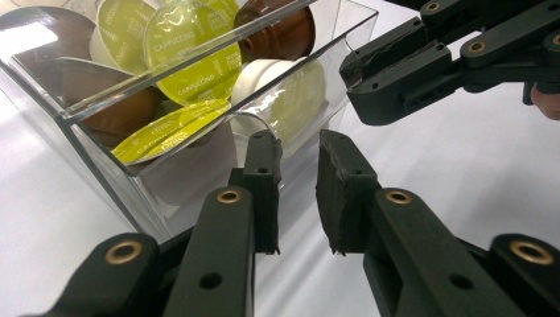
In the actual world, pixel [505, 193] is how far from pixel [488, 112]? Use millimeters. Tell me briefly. 96 mm
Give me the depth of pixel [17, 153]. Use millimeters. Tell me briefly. The camera is 206 mm from pixel [17, 153].
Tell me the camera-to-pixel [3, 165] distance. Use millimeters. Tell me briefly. Maybe 200 mm.
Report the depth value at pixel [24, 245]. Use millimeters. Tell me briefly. Looks like 166 mm.
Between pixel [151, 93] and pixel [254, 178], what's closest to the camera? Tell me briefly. Should be pixel [254, 178].
